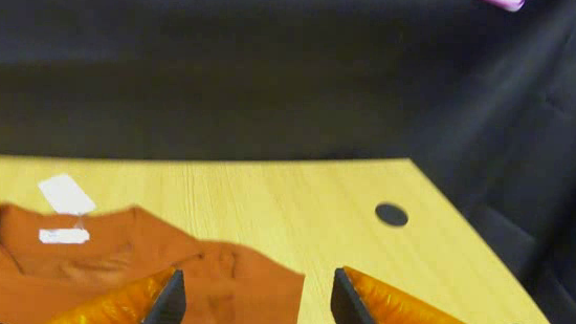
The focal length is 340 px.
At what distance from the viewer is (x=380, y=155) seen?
0.561m

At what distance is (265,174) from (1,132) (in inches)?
15.21

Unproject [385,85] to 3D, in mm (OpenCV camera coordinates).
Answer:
(144, -124, 462)

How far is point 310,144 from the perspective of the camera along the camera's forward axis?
1.620 ft

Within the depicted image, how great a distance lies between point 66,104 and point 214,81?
0.624 feet

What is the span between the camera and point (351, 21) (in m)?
0.379

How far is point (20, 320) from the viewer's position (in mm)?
175

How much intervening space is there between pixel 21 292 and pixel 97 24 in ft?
1.031

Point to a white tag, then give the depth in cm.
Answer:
[65,195], 32.6 cm

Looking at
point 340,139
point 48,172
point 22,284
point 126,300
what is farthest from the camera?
point 340,139

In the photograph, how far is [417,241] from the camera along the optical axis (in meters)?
0.406

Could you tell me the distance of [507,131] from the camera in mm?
635

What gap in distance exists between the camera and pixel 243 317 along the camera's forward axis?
260 millimetres

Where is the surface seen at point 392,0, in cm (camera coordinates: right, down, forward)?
(13.8, -23.2, 37.0)

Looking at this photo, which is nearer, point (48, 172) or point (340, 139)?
point (48, 172)

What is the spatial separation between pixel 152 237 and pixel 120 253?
40 millimetres

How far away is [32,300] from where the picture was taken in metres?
0.198

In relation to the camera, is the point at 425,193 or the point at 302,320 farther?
the point at 425,193
